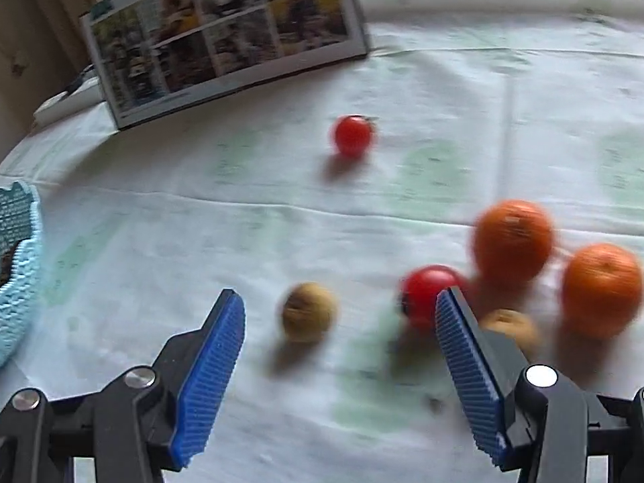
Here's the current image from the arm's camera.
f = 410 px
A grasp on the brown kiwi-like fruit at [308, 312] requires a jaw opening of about 24 mm.
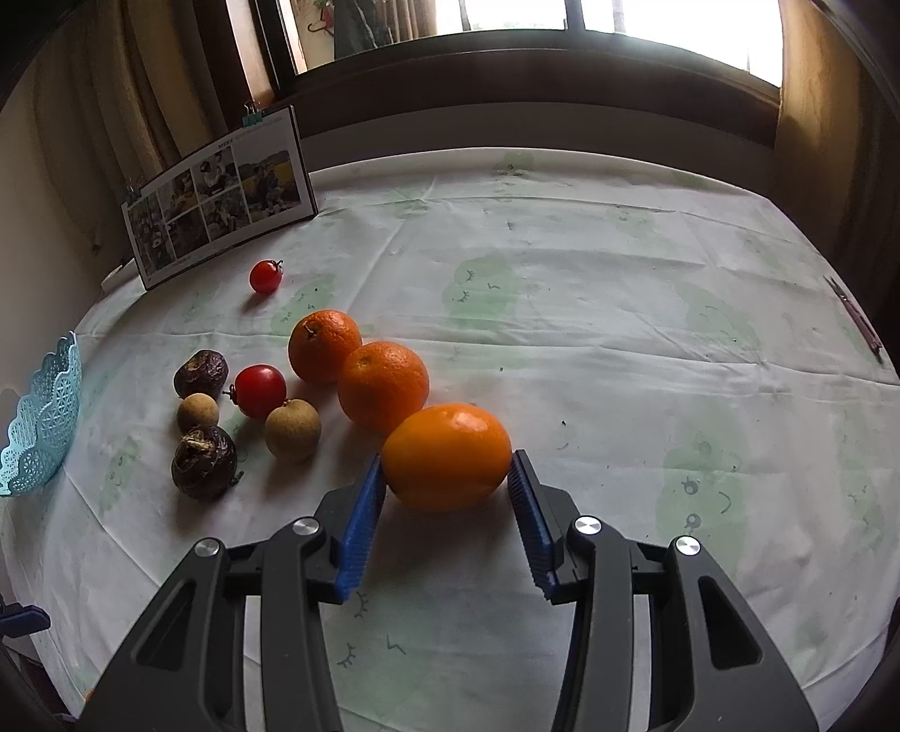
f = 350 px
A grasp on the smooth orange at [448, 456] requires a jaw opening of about 43 mm.
